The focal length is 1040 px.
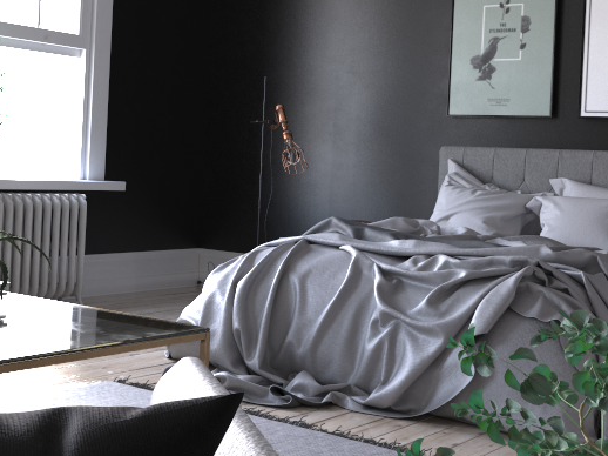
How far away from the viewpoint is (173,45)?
869cm

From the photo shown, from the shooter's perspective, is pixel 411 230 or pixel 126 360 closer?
pixel 126 360

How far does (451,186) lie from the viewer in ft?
24.0

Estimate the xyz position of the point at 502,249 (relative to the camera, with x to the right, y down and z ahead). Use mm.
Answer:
(956, 100, 5173)

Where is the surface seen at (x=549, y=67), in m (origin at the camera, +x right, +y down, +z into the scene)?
(1.71, -1.12, 7.40)

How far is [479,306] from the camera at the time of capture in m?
4.77

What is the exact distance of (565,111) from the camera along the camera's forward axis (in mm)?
7407

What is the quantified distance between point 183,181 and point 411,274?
4.23 metres

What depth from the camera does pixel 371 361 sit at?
495 centimetres

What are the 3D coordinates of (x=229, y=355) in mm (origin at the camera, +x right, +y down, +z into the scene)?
(-375, 633, 5229)

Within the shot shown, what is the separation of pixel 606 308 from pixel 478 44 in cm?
325

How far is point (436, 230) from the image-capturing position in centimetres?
645

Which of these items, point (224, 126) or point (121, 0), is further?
point (224, 126)

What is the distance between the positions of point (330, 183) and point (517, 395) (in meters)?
4.13

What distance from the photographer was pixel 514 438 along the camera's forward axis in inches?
55.0

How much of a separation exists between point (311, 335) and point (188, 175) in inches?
162

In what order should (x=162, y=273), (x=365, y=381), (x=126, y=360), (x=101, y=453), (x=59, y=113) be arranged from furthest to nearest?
(x=162, y=273), (x=59, y=113), (x=126, y=360), (x=365, y=381), (x=101, y=453)

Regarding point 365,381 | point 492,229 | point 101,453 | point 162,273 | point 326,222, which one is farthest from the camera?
point 162,273

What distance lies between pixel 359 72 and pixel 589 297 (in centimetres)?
384

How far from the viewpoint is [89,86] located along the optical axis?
25.4 feet

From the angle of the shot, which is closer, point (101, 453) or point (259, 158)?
point (101, 453)

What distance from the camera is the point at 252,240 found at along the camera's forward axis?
29.2 feet

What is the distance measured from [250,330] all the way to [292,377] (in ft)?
1.02
